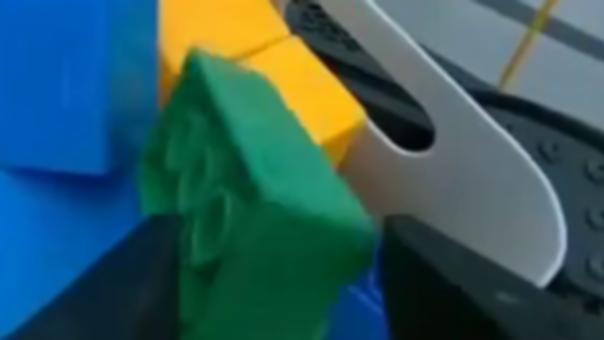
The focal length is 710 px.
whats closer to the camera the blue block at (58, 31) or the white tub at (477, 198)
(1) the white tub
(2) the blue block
2
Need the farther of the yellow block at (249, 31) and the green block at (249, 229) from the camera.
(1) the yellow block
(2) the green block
1
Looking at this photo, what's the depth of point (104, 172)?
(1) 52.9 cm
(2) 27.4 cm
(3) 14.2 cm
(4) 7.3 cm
3
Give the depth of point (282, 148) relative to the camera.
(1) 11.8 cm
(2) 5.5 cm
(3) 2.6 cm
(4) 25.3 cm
1
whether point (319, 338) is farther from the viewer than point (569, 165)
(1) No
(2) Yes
1
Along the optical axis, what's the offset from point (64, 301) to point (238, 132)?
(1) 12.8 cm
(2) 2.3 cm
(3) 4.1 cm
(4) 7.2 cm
3
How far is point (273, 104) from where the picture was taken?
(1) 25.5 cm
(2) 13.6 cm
2
